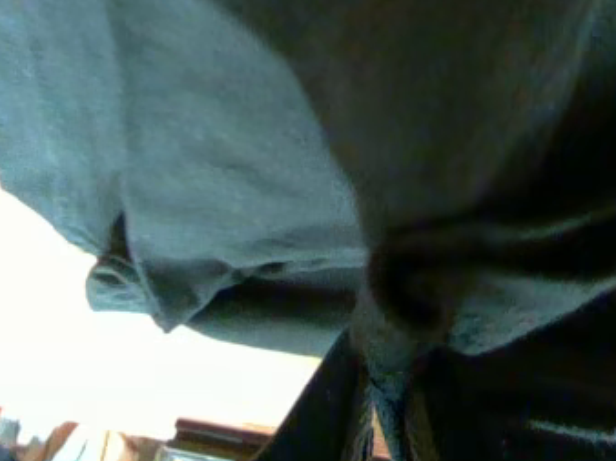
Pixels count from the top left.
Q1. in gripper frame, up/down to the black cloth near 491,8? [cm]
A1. 4.4 up

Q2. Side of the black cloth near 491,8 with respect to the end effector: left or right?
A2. right

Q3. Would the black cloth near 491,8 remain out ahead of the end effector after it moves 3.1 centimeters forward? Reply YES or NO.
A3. YES

